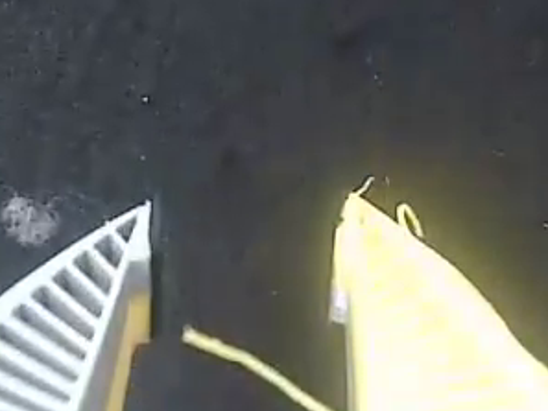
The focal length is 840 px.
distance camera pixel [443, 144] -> 7.1 in
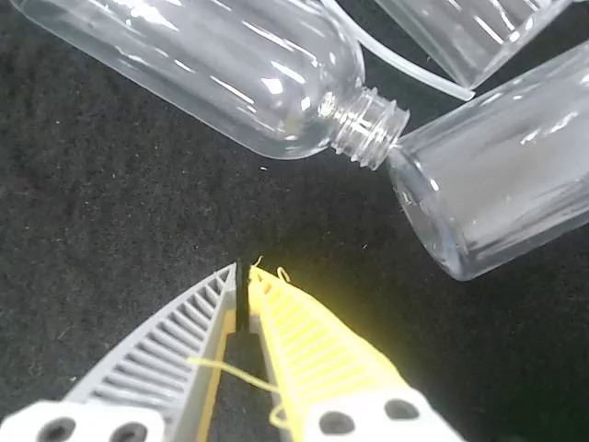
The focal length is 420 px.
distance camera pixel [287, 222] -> 6.0 in
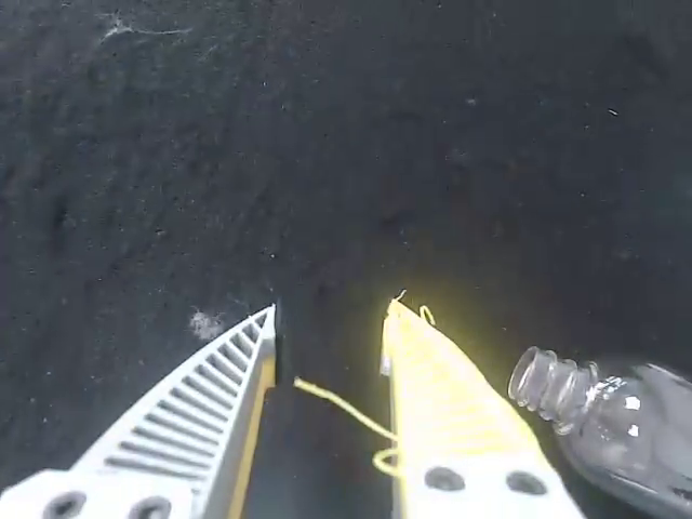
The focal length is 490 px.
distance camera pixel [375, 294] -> 7.0 in
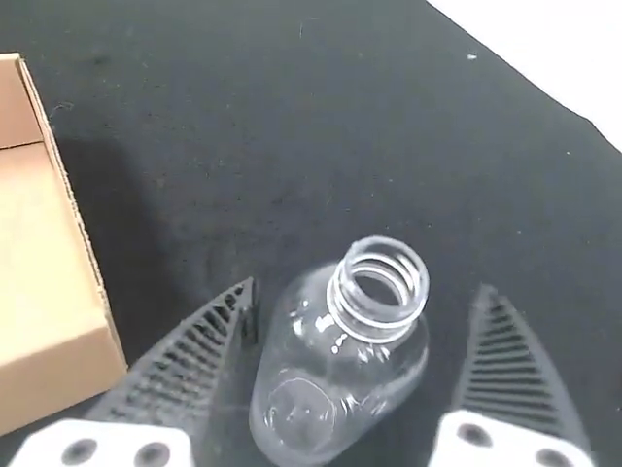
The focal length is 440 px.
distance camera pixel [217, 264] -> 8.6 in
